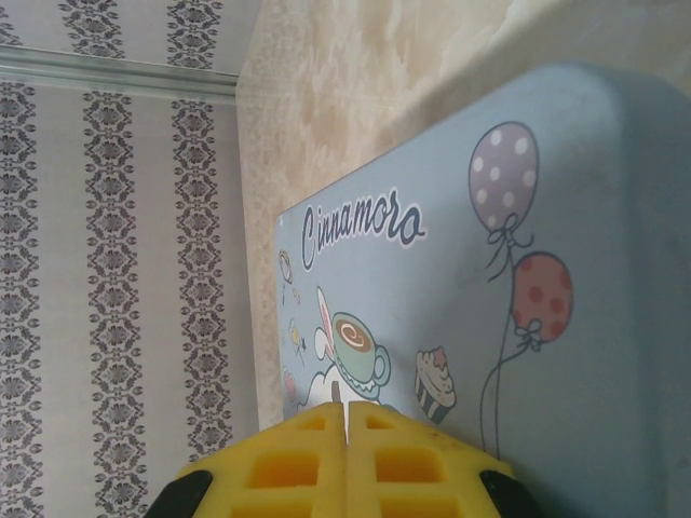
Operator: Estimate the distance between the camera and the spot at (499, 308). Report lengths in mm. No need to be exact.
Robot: 70 mm.
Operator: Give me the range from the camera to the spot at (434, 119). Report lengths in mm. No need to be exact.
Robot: 208 mm.
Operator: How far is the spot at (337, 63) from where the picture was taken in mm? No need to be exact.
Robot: 314 mm.
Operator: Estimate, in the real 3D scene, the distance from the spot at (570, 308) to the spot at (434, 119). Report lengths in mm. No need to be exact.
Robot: 169 mm.
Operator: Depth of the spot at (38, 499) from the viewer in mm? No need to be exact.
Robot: 595 mm.
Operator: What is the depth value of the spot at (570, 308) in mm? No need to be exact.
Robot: 58 mm.
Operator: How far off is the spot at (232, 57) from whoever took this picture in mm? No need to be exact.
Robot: 697 mm.
